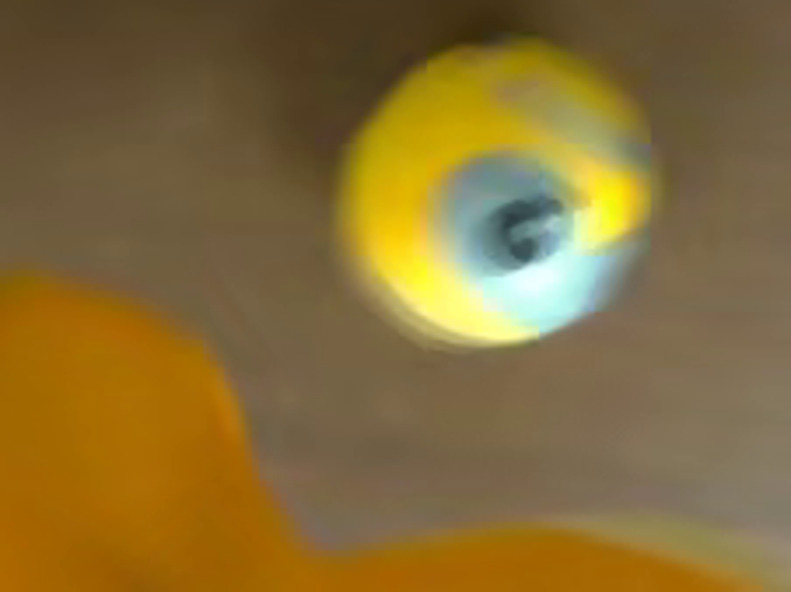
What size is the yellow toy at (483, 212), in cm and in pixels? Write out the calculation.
Real size: about 5.9 cm
Edges: (388, 308), (611, 85)
Size in pixels = sqrt((611 - 388)^2 + (308 - 85)^2) = 315 px
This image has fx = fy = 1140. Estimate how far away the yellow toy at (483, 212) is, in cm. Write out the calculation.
Depth = focal length * real size / size in pixels = 1140 * 5.9 / 315 = 21.4 cm
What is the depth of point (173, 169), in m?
0.258
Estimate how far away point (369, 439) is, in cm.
27.4
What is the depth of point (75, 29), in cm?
25.0
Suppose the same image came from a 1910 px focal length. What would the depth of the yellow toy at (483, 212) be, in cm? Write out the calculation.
Depth = focal length * real size / size in pixels = 1910 * 5.9 / 315 = 35.8 cm
